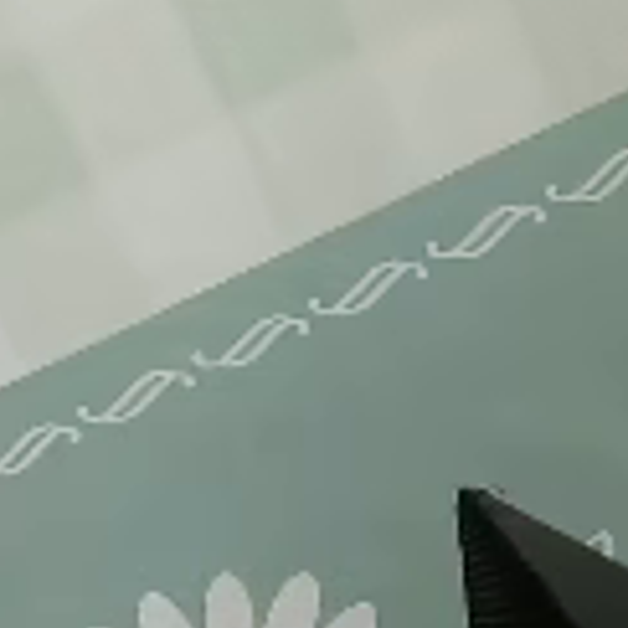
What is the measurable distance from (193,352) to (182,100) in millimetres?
68

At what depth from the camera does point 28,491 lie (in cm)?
34.1

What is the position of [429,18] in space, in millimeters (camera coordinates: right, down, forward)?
(30, -78, 329)

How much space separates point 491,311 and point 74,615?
14.5 cm

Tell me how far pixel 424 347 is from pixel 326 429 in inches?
1.39

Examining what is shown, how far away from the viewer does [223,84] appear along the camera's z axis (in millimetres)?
328

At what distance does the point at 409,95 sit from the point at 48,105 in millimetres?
96

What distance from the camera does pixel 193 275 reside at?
1.100 feet

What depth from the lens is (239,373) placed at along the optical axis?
1.117ft

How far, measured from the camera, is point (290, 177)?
13.12 inches

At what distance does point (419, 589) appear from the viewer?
1.158ft

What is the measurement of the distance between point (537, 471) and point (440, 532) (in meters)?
0.032

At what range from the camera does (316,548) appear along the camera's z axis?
0.349 meters

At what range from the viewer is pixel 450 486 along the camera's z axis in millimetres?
349

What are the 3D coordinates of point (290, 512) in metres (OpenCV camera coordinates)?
(-0.007, 0.056, 0.347)

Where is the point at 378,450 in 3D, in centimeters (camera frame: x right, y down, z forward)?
(1.8, 3.8, 34.6)

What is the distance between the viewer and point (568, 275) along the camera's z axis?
344mm

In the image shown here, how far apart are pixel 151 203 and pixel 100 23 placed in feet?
0.160
